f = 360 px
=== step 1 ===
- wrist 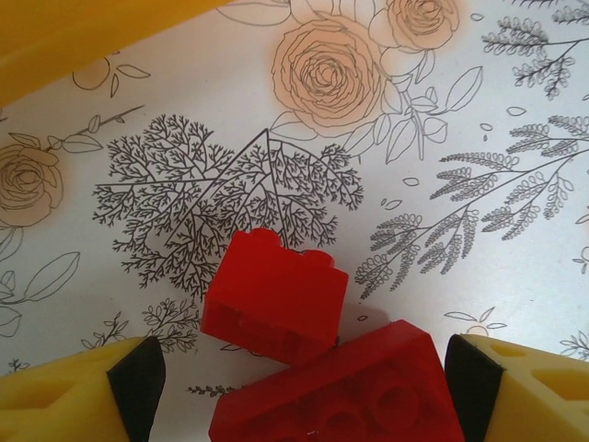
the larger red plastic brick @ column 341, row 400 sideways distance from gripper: 1.0 cm to the right.
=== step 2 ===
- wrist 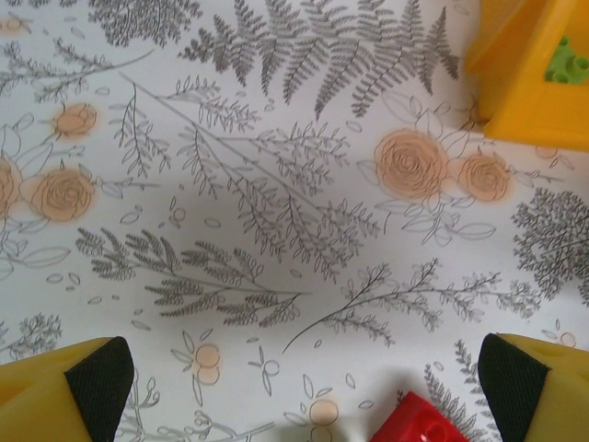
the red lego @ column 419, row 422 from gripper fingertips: 8.4 cm.
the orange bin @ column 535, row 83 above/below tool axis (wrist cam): 5.9 cm up.
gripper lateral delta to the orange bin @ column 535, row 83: 9.9 cm to the right.
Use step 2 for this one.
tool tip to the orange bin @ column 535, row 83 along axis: 9.2 cm.
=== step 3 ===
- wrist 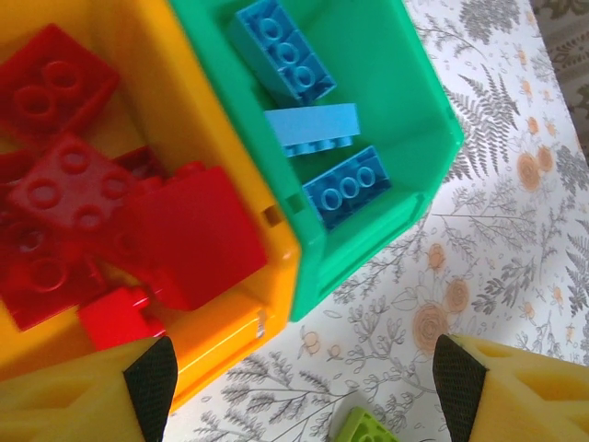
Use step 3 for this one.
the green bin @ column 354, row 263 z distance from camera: 20.3 cm.
